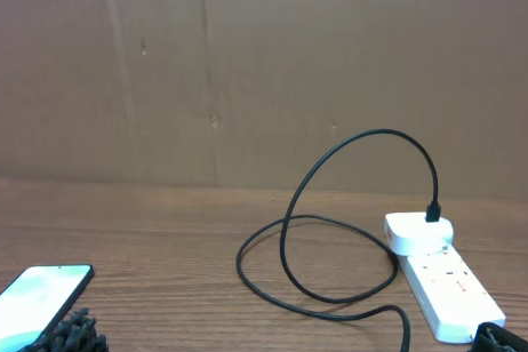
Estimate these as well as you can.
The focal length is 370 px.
Right now, the phone at x=36, y=301 is 374 mm from the gripper tips.
The white adapter block at x=416, y=236 lies roughly 330 mm from the fingertips.
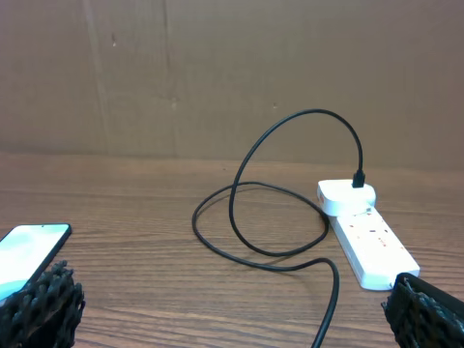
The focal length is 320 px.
Right now, the phone at x=22, y=254 is 374 mm from the gripper tips.
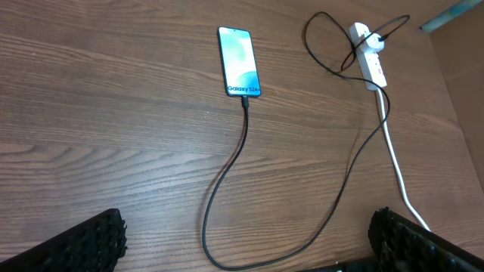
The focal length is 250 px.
Right now, the phone at x=243, y=84 is 418 mm from the gripper tips.
